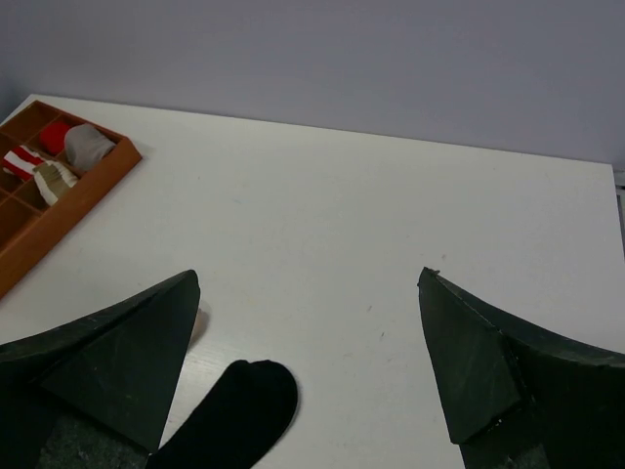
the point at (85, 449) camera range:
3 inches
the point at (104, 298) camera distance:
21 inches
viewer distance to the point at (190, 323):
6 inches
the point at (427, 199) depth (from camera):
22 inches
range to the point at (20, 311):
21 inches
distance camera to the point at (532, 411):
3 inches
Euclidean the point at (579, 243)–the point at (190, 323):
20 inches
